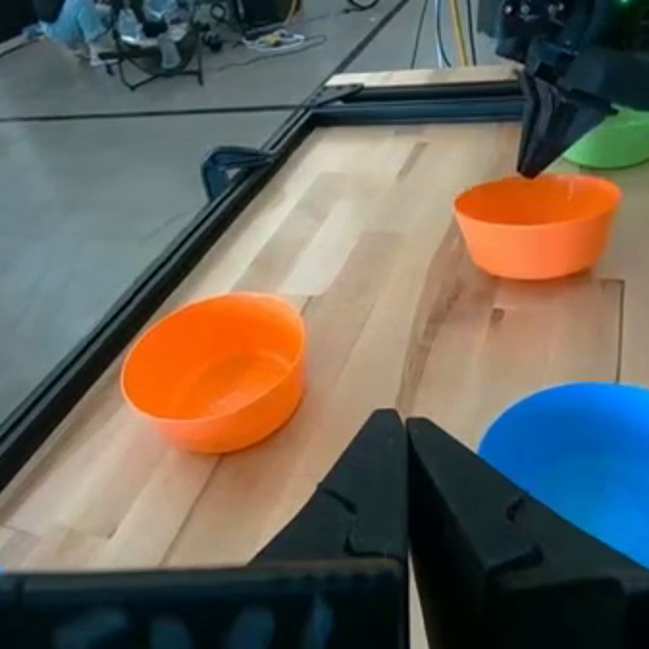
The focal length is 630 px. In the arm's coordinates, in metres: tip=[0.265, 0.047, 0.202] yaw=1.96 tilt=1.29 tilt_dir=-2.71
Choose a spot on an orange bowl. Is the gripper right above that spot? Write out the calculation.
Orange bowl: at (214, 378)
Spot straight below the gripper: below the picture
Offset right in the picture ≈ -0.137 m
Offset up in the picture ≈ 0.262 m
Picture right, in the arm's axes = (cos(yaw), sin(yaw)) = (cos(1.96), sin(1.96)) = (-0.379, 0.925)
Picture up, in the arm's axes = (-sin(yaw), cos(yaw)) = (-0.925, -0.379)
Move = offset right * picture right + offset up * picture up = -0.137 * (-0.379, 0.925) + 0.262 * (-0.925, -0.379) = (-0.190, -0.226) m
New position = tip + move = (0.265, 0.047) + (-0.190, -0.226) = (0.075, -0.179) m
Distance to move = sqrt((-0.190)^2 + (-0.226)^2) = 0.295 m
Lined up (within 0.02 m)? 0.295 >= 0.02, so no
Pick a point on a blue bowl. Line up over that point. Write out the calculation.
Blue bowl: at (603, 445)
Spot straight below the gripper: below the picture
Offset right in the picture ≈ 0.097 m
Offset up in the picture ≈ 0.153 m
Picture right, in the arm's axes = (cos(yaw), sin(yaw)) = (cos(1.96), sin(1.96)) = (-0.379, 0.925)
Picture up, in the arm's axes = (-sin(yaw), cos(yaw)) = (-0.925, -0.379)
Move = offset right * picture right + offset up * picture up = 0.097 * (-0.379, 0.925) + 0.153 * (-0.925, -0.379) = (-0.178, 0.032) m
New position = tip + move = (0.265, 0.047) + (-0.178, 0.032) = (0.087, 0.079) m
Distance to move = sqrt((-0.178)^2 + 0.032^2) = 0.181 m
Lined up before the move (within 0.02 m)? 0.181 >= 0.02, so no
